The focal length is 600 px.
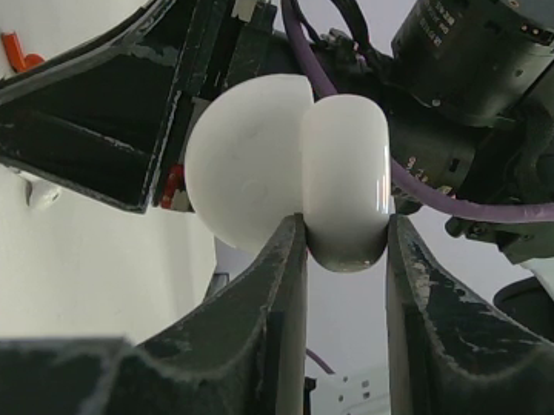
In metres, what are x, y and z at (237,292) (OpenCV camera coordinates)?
(-0.006, 0.013, 0.098)

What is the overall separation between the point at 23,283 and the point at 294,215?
0.706ft

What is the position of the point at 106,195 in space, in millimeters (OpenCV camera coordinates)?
(-64, -5, 241)

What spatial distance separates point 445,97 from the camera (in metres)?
0.225

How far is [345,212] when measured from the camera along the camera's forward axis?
13.0 centimetres

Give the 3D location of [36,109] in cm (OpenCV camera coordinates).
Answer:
(-8.8, -3.7, 23.1)

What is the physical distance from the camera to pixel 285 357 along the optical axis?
70 mm

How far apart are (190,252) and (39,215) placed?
1.215 feet

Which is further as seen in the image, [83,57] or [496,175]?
[496,175]

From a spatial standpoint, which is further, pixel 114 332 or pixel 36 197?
pixel 114 332

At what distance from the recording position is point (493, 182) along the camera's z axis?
26.4 centimetres

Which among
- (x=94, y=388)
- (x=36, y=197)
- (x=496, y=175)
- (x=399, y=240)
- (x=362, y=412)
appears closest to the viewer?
(x=94, y=388)

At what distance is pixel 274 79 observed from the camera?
0.478 ft

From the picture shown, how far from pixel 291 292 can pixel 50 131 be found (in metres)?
0.168

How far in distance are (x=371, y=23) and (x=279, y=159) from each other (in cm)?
71.3

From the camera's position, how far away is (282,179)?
14.4cm

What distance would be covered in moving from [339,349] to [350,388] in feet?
1.302

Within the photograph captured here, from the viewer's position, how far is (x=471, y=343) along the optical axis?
0.238ft

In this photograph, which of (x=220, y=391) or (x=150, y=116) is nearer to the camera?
(x=220, y=391)

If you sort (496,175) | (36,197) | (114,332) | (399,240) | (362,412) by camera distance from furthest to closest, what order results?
(362,412) → (114,332) → (36,197) → (496,175) → (399,240)

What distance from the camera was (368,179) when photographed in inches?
5.10

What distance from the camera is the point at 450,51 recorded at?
0.695 feet

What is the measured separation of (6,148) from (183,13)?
3.40 inches
